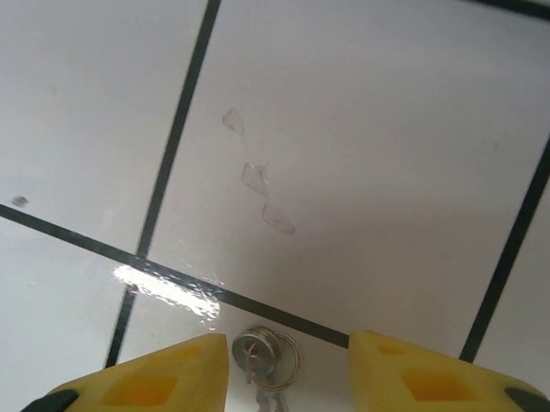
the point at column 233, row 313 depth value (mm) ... 112
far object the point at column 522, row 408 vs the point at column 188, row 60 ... point at column 188, row 60
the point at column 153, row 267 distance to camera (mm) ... 115
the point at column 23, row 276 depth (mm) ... 123
